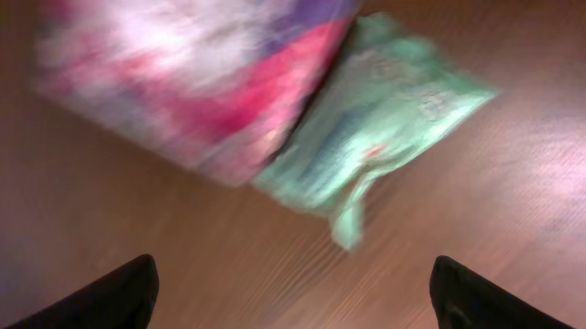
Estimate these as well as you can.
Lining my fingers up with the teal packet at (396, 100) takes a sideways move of 5.3 centimetres to the right.
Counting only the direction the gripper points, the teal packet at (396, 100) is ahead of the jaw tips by 7.7 centimetres.
